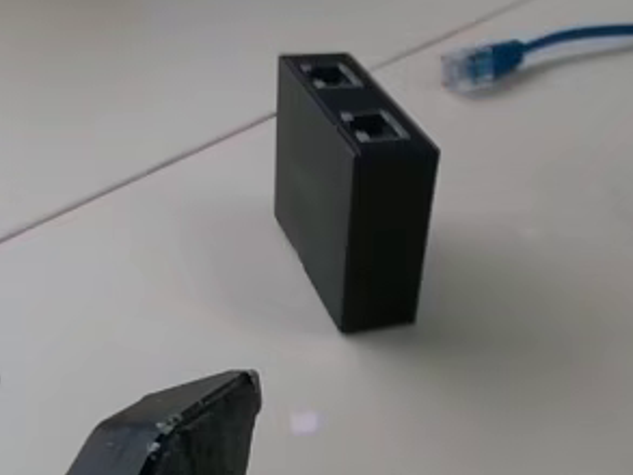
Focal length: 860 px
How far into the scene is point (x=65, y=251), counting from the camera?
It's roughly 0.217 m from the lens.
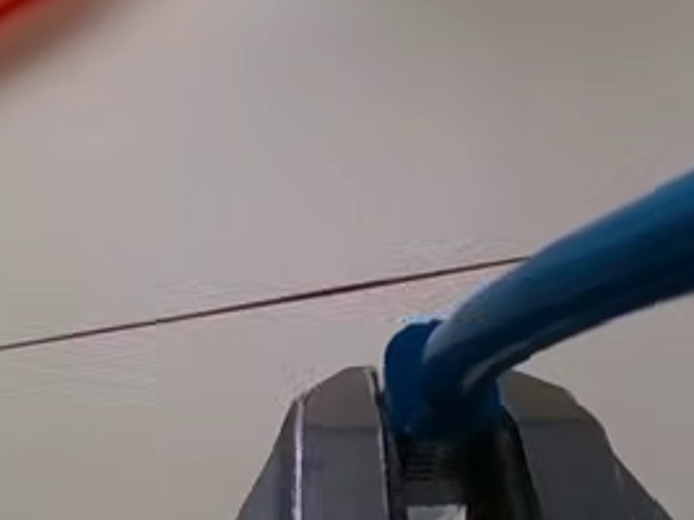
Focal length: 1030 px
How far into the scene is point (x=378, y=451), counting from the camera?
It's roughly 0.078 m from the lens.
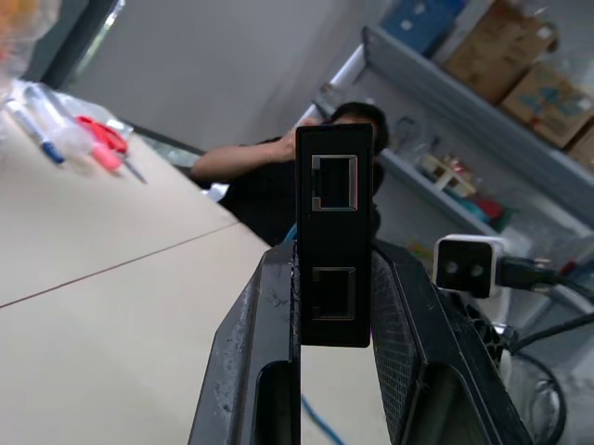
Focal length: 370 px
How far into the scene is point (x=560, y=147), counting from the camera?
It's roughly 1.218 m from the lens.
